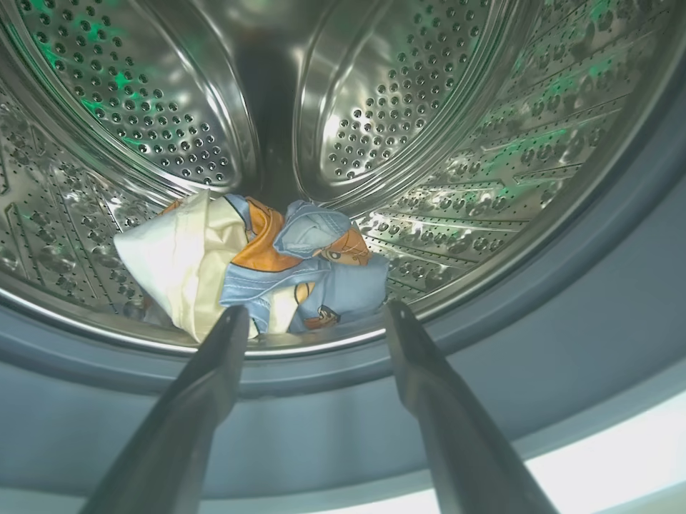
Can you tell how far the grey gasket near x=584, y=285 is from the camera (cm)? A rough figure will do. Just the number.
14

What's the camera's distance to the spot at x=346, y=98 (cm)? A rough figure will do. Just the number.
40

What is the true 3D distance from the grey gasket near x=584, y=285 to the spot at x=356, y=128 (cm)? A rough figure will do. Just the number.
33

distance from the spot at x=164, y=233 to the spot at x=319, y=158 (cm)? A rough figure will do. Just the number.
26

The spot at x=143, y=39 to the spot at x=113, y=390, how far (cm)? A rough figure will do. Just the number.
33

